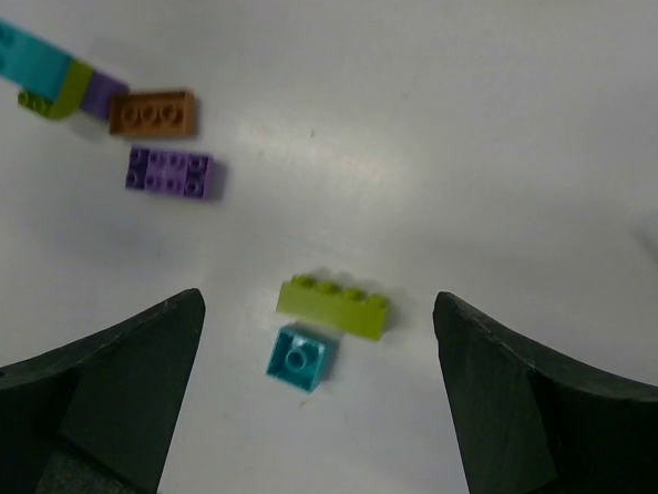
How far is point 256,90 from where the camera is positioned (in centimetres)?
29.6

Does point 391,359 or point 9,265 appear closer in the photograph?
point 391,359

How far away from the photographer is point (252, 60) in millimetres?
297

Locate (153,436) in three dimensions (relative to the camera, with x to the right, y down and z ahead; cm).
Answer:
(-4.6, 5.0, 11.3)

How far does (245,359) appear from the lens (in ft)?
0.969

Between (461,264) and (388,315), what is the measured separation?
54mm

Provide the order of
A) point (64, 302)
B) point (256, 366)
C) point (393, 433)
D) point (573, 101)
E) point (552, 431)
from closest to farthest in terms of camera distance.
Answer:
1. point (552, 431)
2. point (573, 101)
3. point (393, 433)
4. point (256, 366)
5. point (64, 302)

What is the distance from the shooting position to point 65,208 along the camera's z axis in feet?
1.104

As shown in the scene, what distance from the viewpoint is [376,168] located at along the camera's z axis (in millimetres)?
274

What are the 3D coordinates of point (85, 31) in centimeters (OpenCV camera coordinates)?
(-18.8, -16.6, 33.4)

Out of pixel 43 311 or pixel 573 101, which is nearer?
pixel 573 101

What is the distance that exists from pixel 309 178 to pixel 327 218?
0.029 metres

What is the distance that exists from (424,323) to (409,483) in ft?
0.326

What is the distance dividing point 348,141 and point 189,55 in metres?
0.135

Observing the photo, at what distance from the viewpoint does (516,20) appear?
25.4 cm

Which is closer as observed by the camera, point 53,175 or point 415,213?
point 415,213

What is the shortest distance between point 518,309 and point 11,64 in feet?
1.089

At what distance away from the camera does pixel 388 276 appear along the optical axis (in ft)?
0.889

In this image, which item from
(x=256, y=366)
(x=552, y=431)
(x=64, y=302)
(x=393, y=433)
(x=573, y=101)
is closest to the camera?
(x=552, y=431)

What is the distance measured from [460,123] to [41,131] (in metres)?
0.319

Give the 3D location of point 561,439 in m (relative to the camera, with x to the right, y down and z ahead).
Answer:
(0.036, 0.030, 0.066)

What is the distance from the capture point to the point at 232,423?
0.975 feet

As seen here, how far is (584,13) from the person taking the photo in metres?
0.244
